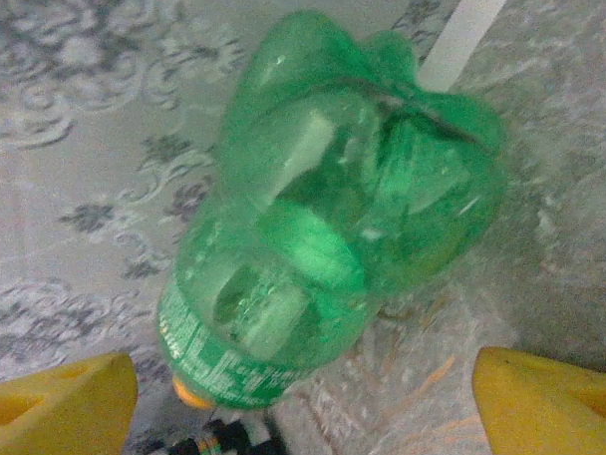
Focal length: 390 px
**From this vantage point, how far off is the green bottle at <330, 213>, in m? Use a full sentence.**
In camera coordinates, the green bottle at <330, 213> has a depth of 0.071 m.

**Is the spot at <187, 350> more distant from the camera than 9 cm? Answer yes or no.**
Yes.

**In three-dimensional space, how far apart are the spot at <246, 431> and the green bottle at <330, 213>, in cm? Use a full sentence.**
The spot at <246, 431> and the green bottle at <330, 213> sit about 15.1 cm from each other.

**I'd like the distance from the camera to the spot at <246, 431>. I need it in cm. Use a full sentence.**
The range from the camera to the spot at <246, 431> is 18.2 cm.

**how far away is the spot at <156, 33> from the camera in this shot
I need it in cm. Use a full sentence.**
The distance between the lens and the spot at <156, 33> is 8.7 cm.

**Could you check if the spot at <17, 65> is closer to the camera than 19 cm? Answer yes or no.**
Yes.

